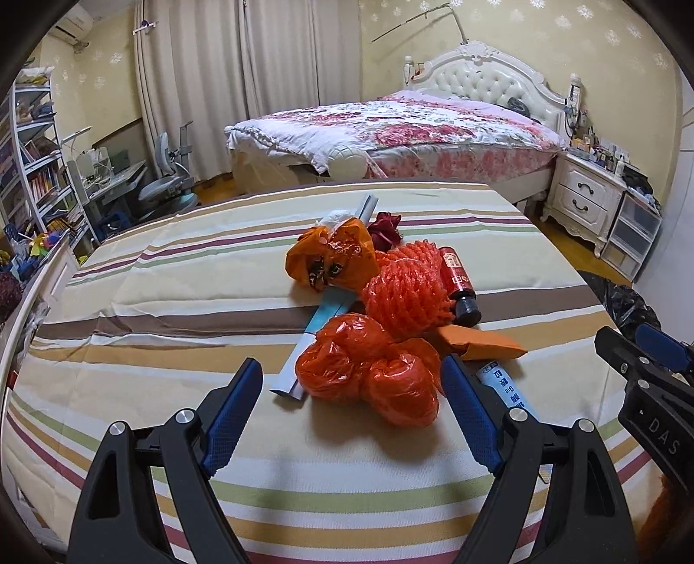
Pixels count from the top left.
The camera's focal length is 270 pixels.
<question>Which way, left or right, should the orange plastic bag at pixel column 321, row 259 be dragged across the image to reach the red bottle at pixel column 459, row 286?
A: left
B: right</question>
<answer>B</answer>
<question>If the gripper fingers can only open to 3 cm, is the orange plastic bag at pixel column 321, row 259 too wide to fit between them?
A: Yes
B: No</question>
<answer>A</answer>
